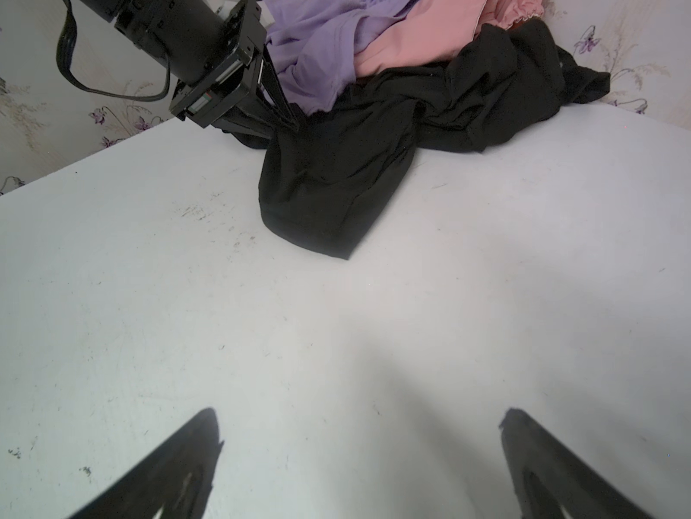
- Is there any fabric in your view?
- Yes, there is a pile of fabric at the top of the view.
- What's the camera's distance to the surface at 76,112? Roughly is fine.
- 42 cm
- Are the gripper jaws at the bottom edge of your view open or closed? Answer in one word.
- Open
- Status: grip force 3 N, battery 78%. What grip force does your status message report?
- 3 N
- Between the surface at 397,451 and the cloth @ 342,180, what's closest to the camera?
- the surface at 397,451
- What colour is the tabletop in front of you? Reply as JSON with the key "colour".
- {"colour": "white"}
